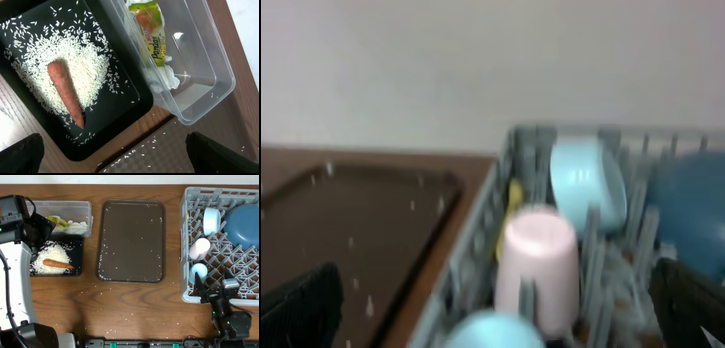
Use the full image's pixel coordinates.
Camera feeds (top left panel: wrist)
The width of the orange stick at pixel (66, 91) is 0.9 inches.
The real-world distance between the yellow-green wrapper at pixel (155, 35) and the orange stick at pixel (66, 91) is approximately 7.3 inches.
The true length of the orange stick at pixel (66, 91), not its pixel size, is 4.7 inches.
